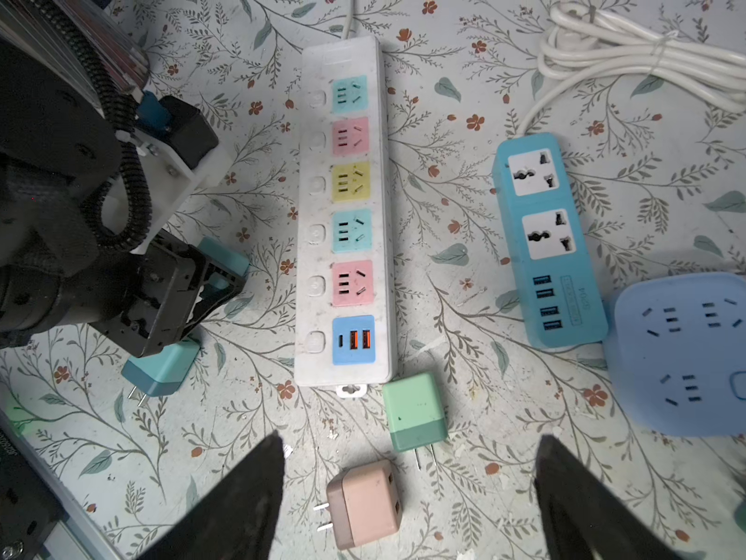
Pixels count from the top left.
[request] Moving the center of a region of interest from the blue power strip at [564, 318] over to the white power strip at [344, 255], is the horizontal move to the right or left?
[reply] Left.
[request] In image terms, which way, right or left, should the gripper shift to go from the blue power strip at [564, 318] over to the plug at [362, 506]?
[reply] Left.
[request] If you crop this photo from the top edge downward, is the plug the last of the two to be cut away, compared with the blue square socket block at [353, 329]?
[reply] Yes.
